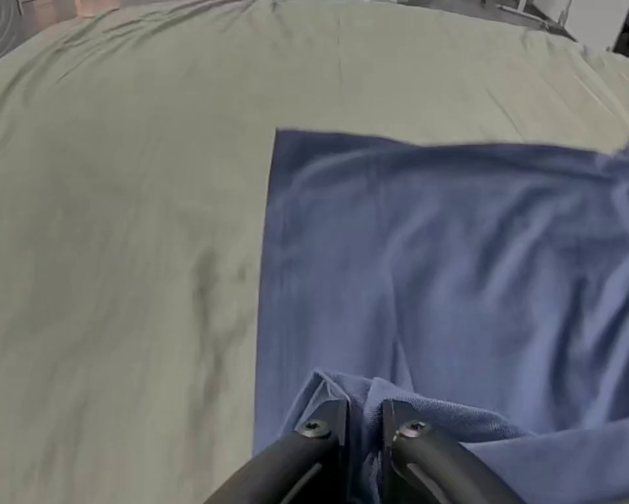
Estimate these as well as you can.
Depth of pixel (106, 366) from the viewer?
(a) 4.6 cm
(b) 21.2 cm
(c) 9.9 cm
b

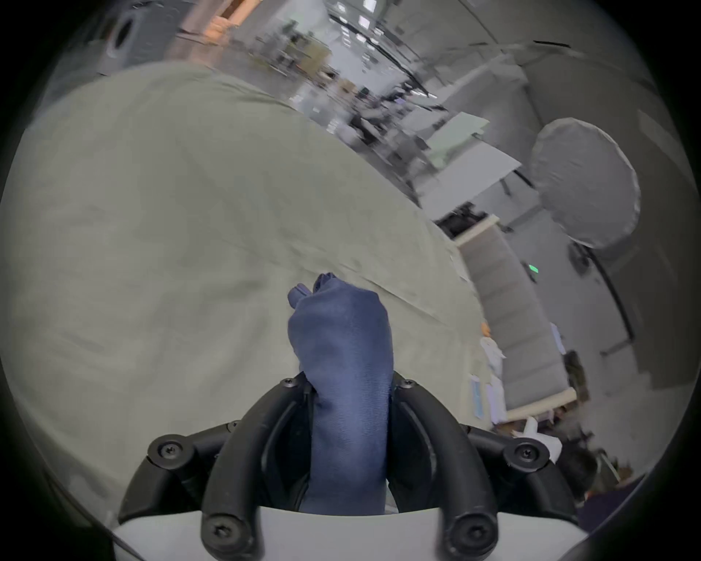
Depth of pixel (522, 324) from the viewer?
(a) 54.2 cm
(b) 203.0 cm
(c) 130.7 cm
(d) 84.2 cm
d

